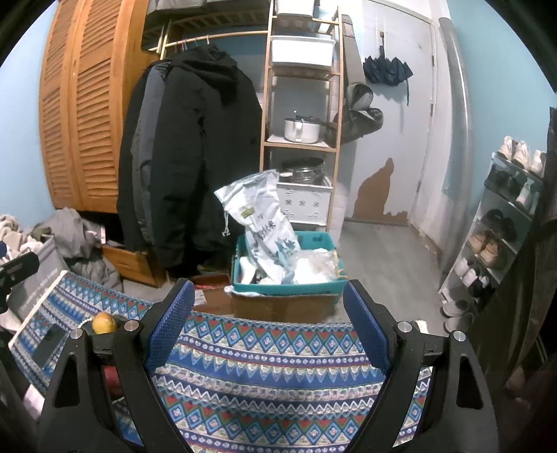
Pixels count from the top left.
<question>Find the distance between the yellow fruit and the camera. (Use 'None' if it's out of view.)</question>
<answer>337 mm</answer>
<question>What's the front-to-back distance from point <119, 305> to point <413, 270>, relative to the camera?</question>
<answer>736 mm</answer>
